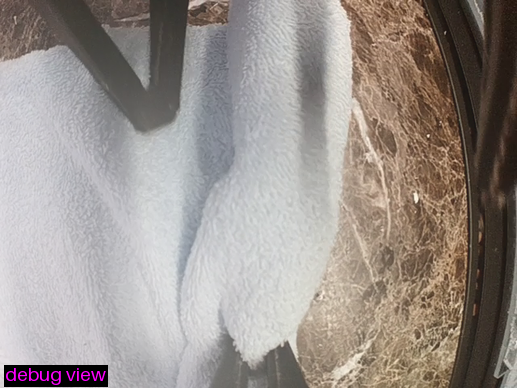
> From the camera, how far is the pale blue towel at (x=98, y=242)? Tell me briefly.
8.9 centimeters.
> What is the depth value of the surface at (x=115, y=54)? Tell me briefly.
Its depth is about 7.5 centimeters.
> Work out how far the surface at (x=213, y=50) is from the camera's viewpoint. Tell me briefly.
I'd estimate 10.0 centimeters.
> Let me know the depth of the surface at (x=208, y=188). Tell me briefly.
That's 9.7 centimeters.
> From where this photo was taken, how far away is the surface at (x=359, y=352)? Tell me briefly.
Approximately 11.5 centimeters.
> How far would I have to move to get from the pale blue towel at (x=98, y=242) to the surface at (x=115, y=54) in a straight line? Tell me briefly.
Estimated: 6.6 centimeters.
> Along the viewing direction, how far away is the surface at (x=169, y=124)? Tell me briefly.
It's 9.6 centimeters away.
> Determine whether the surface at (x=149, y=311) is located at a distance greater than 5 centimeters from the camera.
Yep
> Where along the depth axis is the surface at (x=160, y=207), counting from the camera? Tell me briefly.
It's 9.3 centimeters away.
